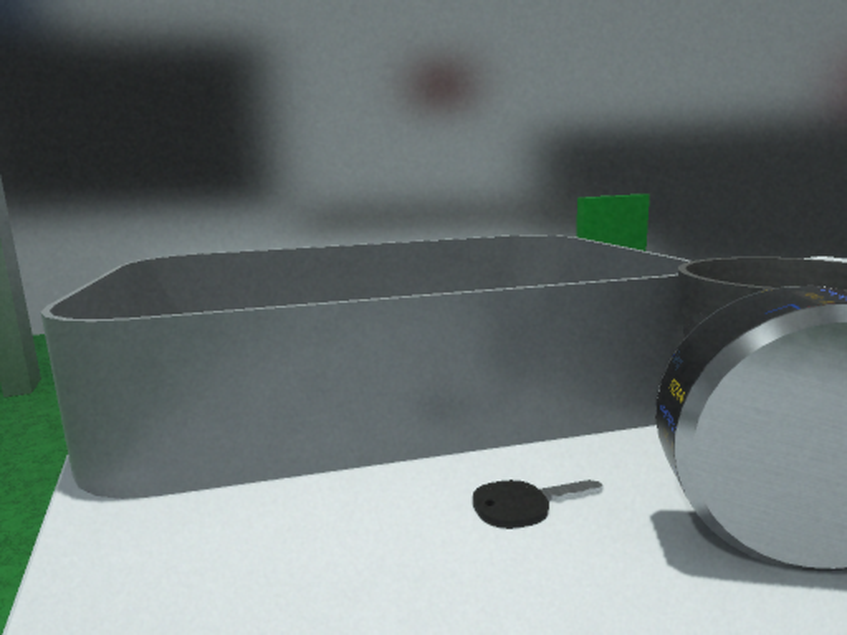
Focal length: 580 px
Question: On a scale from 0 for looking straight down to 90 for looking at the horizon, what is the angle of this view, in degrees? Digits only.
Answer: 76

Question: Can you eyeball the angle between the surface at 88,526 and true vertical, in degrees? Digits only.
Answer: 90

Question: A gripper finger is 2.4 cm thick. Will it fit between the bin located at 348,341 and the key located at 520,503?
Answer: yep

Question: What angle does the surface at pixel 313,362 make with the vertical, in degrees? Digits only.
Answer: 0

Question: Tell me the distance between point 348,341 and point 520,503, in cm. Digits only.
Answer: 9.2

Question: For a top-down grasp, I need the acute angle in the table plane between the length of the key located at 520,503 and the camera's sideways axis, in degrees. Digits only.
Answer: 15

